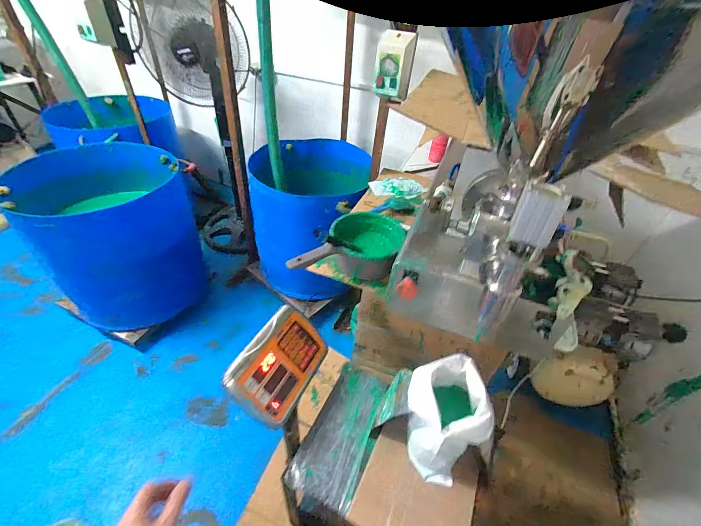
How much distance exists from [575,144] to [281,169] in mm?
1097

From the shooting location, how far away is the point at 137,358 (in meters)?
1.392

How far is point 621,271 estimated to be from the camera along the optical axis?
1.261 meters

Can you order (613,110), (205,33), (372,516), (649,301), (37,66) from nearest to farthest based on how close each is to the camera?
(613,110), (372,516), (649,301), (205,33), (37,66)

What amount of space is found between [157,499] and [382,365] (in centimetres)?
81.4

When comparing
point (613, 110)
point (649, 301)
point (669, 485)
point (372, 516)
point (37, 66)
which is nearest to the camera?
point (613, 110)

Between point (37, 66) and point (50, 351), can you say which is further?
point (37, 66)

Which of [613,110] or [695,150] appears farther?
[695,150]

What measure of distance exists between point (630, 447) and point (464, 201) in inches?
50.61

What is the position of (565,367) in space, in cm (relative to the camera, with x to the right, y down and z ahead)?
(81.4, 39.6, 121.4)

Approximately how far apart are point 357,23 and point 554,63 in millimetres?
1301

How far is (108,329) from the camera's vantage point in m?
1.391

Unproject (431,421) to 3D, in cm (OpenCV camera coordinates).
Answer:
(14.5, 28.4, 57.6)

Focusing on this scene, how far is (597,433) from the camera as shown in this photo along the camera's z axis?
1258mm

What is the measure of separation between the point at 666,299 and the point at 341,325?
4.133ft

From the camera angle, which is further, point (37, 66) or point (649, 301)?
point (37, 66)

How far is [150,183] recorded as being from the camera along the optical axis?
5.231ft

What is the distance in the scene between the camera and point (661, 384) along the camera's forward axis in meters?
1.135

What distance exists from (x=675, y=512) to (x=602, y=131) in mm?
1287

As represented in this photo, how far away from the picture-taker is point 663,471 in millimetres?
1051

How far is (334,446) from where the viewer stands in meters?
0.722

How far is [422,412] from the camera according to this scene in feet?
1.953

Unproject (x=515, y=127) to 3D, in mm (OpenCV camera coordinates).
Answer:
(220, -181, 428)
